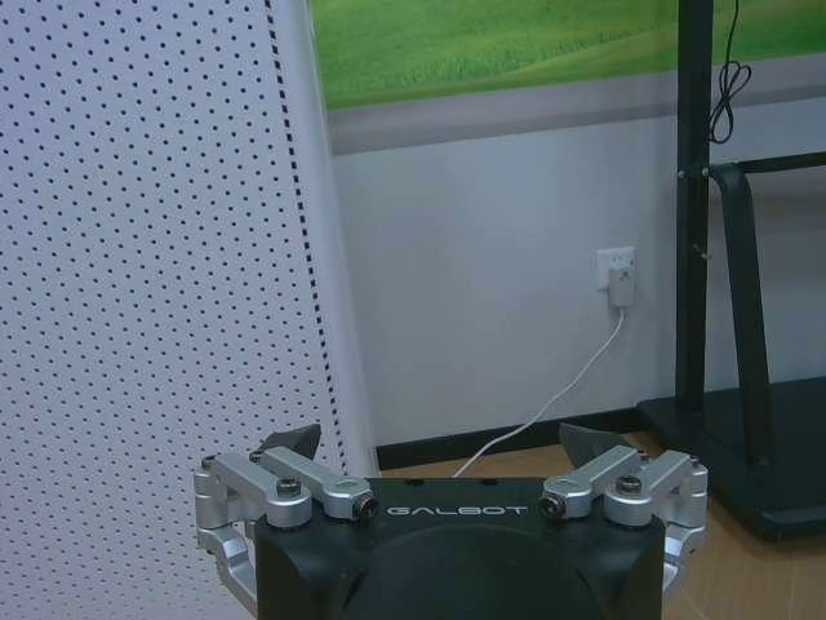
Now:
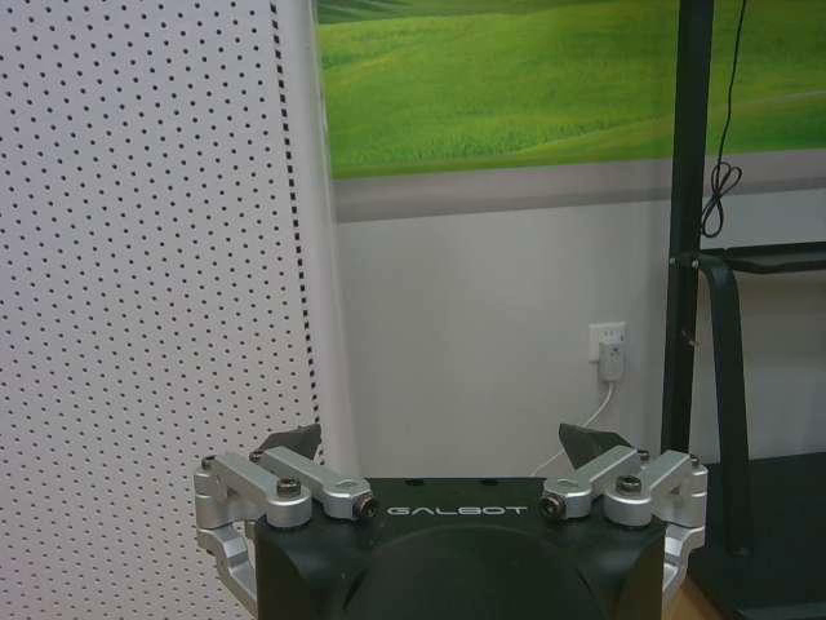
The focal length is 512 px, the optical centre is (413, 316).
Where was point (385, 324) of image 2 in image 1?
[388, 259]
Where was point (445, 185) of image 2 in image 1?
[443, 110]
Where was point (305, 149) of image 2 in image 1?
[291, 30]
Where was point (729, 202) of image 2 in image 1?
[739, 111]
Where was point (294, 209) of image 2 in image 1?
[284, 96]
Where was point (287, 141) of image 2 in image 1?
[271, 21]
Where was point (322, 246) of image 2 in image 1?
[315, 135]
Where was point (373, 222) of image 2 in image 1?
[371, 153]
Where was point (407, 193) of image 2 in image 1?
[403, 120]
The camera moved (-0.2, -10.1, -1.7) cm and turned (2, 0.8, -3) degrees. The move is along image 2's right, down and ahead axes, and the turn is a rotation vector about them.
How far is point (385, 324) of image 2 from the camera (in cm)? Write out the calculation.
Same point in image 1: (388, 259)
Lens distortion: small
Without the rotation = (388, 259) rotated by (-2, -0.8, 3) degrees = (383, 276)
Parallax in y = 276 - 324 = -48 px
Pixels from centre = 276 - 316 = -40 px
Depth = (focal length × move down - pixels from centre × move ahead) / parallax = (512 × (-10.1) - (-40) × (-1.7)) / (-48) = (-5171.2 - 68) / (-48) = -5239.2 / (-48) = 109.1 cm
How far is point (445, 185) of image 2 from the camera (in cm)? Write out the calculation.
Same point in image 1: (443, 110)
Lens distortion: small
Without the rotation = (443, 110) rotated by (-2, -0.8, 3) degrees = (446, 132)
Parallax in y = 132 - 185 = -53 px
Pixels from centre = 132 - 316 = -184 px
Depth = (focal length × move down - pixels from centre × move ahead) / parallax = (512 × (-10.1) - (-184) × (-1.7)) / (-53) = (-5171.2 - 312.8) / (-53) = -5484 / (-53) = 103.5 cm
